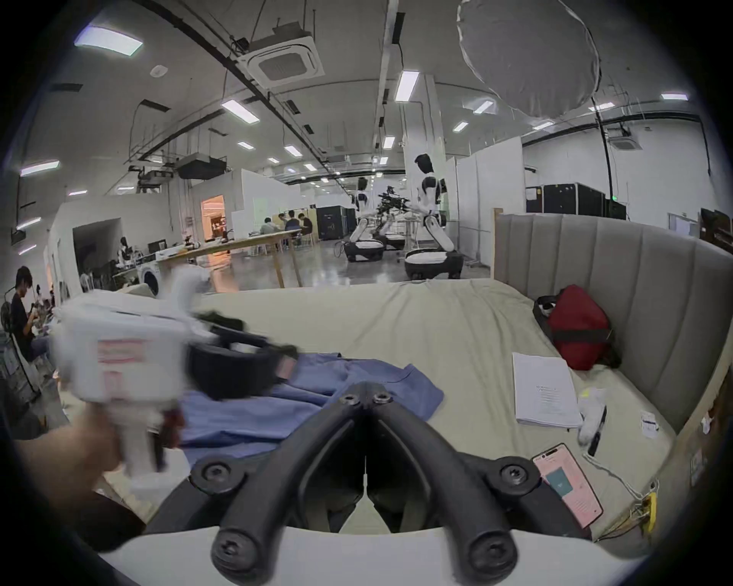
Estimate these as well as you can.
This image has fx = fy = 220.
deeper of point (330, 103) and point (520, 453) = point (330, 103)
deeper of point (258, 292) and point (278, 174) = point (278, 174)
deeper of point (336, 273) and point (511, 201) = point (336, 273)
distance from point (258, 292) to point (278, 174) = 854 centimetres
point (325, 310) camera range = 82 centimetres
